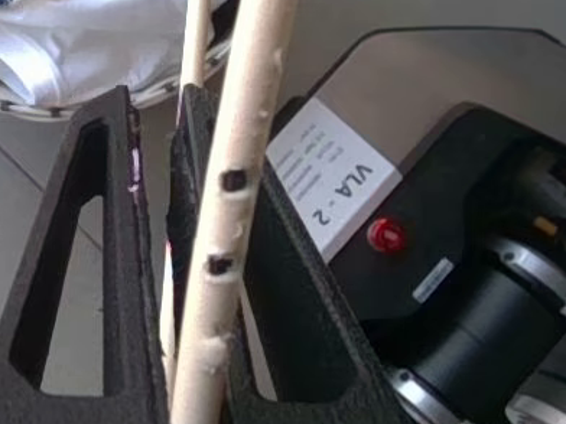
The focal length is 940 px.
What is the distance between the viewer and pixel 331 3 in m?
1.045

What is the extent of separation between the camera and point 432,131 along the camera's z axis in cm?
80.6

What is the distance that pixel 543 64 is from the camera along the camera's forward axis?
835mm

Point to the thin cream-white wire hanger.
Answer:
[257, 32]

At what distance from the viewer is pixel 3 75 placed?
0.671 m

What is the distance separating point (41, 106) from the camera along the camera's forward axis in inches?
26.03

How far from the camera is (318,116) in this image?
0.782 m

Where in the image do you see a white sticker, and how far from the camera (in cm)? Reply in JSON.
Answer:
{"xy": [338, 183], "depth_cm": 78.6}

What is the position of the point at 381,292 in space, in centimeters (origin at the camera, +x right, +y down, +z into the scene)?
(7.4, 6.3, 79.8)

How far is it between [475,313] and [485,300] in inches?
0.56

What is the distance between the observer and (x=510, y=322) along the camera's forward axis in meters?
0.886

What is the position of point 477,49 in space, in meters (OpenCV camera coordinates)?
(0.153, -0.135, 0.821)

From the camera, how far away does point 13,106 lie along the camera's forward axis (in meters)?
0.661
